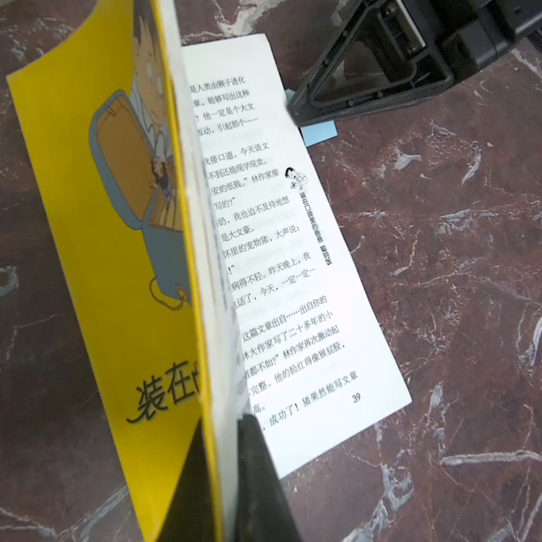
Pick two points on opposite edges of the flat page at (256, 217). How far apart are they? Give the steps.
Actual size: about 22.7 cm
Edges: (188, 46), (346, 439)
Apparent size = sqrt((346 - 188)^2 + (439 - 46)^2) = 424 px
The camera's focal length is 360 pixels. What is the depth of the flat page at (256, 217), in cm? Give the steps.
Depth = focal length * actual size / apparent size = 360 * 22.7 / 424 = 19.3 cm
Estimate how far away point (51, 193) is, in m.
0.172
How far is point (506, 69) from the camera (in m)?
0.301
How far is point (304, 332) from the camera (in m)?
0.196
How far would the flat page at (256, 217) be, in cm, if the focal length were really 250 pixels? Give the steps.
Depth = focal length * actual size / apparent size = 250 * 22.7 / 424 = 13.4 cm
